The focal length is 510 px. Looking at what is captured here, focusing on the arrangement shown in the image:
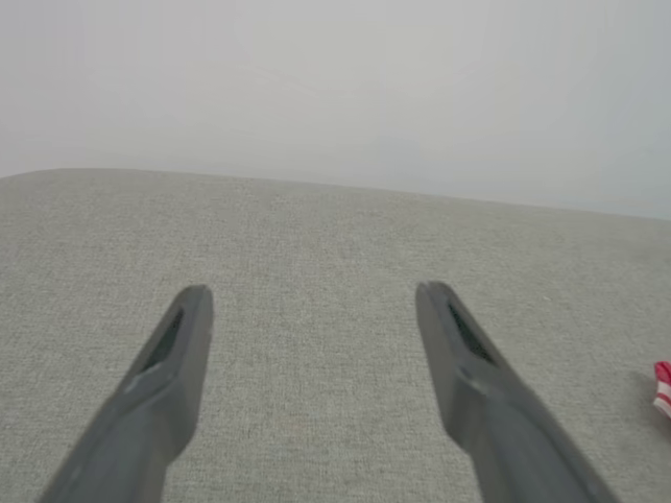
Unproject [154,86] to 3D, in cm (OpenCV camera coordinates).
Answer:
(-21.0, -19.1, 57.1)

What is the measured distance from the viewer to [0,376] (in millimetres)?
259

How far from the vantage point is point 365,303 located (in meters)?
0.329

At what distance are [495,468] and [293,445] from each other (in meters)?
0.184

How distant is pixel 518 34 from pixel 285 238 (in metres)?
0.388

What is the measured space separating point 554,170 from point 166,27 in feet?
1.682

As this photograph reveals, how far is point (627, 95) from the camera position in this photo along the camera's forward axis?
62.7 cm

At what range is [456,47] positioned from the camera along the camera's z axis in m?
0.575

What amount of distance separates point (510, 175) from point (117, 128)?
501 mm

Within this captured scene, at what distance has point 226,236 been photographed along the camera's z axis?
0.383 metres

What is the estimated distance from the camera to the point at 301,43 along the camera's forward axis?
1.827 ft

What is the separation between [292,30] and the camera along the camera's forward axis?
1.802 feet

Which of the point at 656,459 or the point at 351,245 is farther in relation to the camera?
the point at 351,245

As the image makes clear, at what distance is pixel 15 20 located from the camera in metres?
0.517

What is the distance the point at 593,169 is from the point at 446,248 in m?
0.401

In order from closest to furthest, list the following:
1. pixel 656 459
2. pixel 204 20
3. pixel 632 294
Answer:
1. pixel 656 459
2. pixel 632 294
3. pixel 204 20

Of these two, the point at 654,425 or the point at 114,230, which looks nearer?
the point at 654,425

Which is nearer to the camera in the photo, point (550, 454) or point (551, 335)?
point (550, 454)

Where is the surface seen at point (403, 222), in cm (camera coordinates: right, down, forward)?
(5.4, -2.4, 42.2)

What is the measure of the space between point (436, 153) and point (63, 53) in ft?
1.493

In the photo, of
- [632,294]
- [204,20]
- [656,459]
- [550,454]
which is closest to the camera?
[550,454]

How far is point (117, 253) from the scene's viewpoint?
35.5cm

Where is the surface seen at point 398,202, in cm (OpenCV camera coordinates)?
(5.4, -4.3, 45.2)
